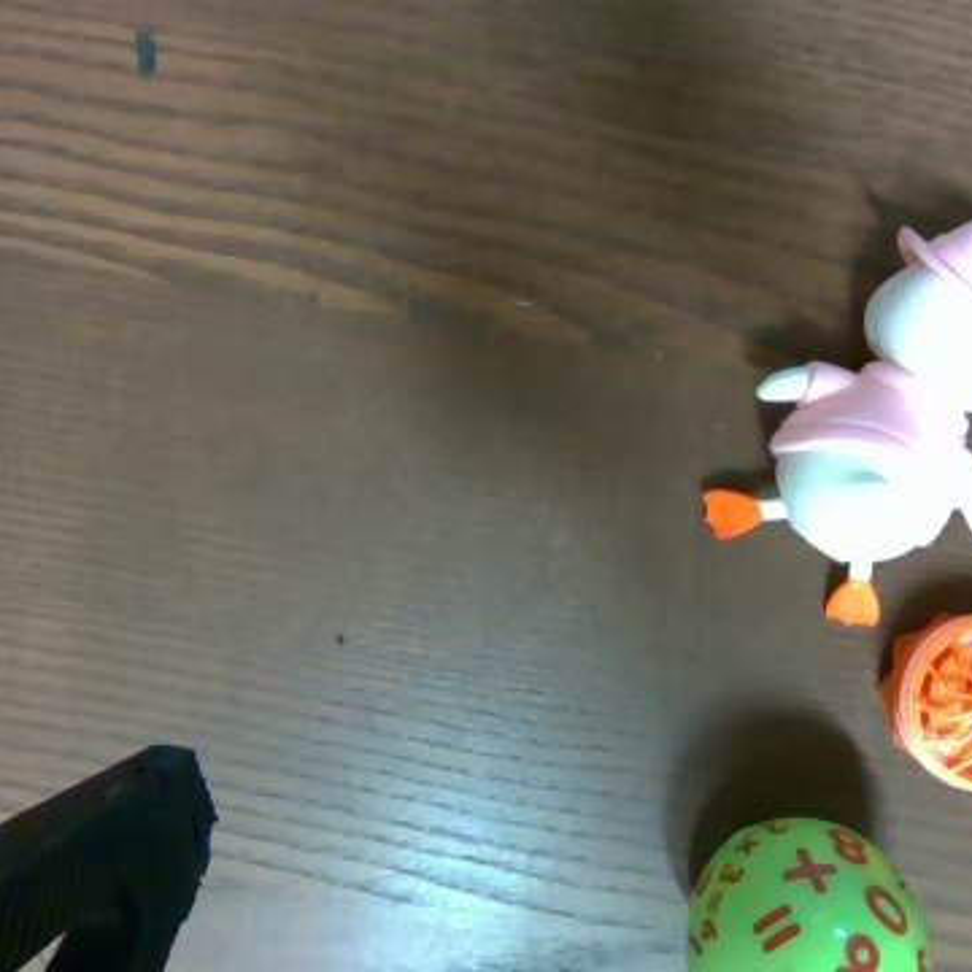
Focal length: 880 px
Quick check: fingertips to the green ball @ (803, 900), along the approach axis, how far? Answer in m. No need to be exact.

0.08 m in the pointing direction.

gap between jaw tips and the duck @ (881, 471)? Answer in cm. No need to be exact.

Approximately 16 cm.

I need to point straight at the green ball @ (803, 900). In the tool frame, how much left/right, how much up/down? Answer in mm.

Move 50 mm to the right and 118 mm down.

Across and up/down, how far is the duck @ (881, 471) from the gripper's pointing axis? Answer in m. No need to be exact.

The alignment correction needed for the duck @ (881, 471) in the tool frame is 0.07 m to the right and 0.03 m down.

